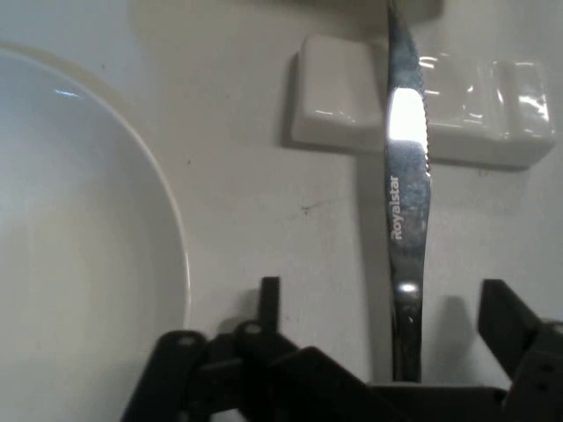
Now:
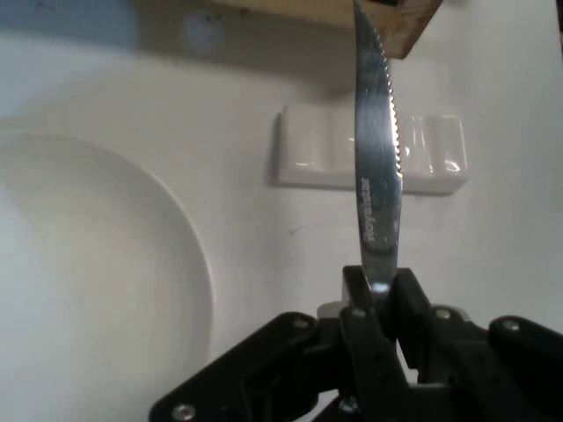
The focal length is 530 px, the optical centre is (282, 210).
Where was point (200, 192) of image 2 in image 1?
[183, 149]
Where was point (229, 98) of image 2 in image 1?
[229, 30]
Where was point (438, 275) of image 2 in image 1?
[509, 279]
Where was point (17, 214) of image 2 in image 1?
out of view
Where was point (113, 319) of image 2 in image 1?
[45, 317]
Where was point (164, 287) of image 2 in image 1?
[123, 275]
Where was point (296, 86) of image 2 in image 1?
[319, 20]
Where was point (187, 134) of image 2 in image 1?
[171, 72]
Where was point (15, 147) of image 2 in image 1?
out of view
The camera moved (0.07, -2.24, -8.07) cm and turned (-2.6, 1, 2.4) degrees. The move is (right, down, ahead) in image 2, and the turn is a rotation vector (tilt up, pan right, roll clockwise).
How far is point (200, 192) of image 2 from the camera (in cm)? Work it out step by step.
Match in image 1: (183, 149)
Lens distortion: small
Without the rotation = (183, 149) rotated by (2.6, -1, -2.4) degrees = (170, 129)
Shift in y = 129 − 192 = -63 px
Pixels from centre = 129 − 210 = -81 px
Depth = (focal length × move down − pixels from centre × move ahead) ÷ shift = (530 × (-2.24) − (-81) × (-8.07)) ÷ (-63) = (-1187.2 − 653.67) ÷ (-63) = -1840.87 ÷ (-63) = 29.2 cm
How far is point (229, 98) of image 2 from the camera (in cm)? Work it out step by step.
Match in image 1: (229, 30)
Lens distortion: small
Without the rotation = (229, 30) rotated by (2.6, -1, -2.4) degrees = (211, 5)
Shift in y = 5 − 98 = -93 px
Pixels from centre = 5 − 210 = -205 px
Depth = (focal length × move down − pixels from centre × move ahead) ÷ shift = (530 × (-2.24) − (-205) × (-8.07)) ÷ (-93) = (-1187.2 − 1654.35) ÷ (-93) = -2841.55 ÷ (-93) = 30.6 cm
